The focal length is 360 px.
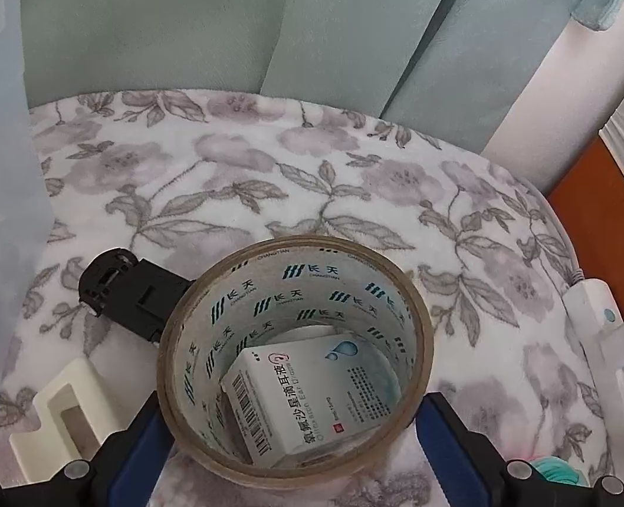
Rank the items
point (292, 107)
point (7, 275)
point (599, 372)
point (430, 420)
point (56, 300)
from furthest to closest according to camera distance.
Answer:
point (292, 107) → point (599, 372) → point (56, 300) → point (7, 275) → point (430, 420)

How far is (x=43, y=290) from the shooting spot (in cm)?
15.6

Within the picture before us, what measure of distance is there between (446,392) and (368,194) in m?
0.15

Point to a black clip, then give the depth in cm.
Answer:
[131, 296], 14.6 cm

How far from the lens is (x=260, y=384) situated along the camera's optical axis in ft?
0.36

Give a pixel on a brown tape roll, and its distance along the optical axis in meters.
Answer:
[273, 302], 0.135 meters

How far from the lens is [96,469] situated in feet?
0.20

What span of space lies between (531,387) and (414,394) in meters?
0.15

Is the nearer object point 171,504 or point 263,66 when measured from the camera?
point 171,504

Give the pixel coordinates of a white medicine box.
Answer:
(314, 402)

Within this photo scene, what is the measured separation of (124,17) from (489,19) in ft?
0.92

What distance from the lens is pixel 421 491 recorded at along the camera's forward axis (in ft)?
0.45

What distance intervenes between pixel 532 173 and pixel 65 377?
0.46m

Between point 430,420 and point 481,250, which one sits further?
point 481,250

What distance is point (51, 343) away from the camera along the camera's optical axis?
14.0 cm

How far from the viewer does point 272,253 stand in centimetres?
12.2

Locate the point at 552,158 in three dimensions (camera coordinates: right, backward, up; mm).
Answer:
(277, -341, 119)

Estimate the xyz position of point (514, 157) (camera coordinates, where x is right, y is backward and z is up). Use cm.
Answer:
(23.1, -36.0, 11.7)

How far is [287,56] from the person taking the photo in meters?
0.25

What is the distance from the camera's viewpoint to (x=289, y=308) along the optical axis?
0.14m
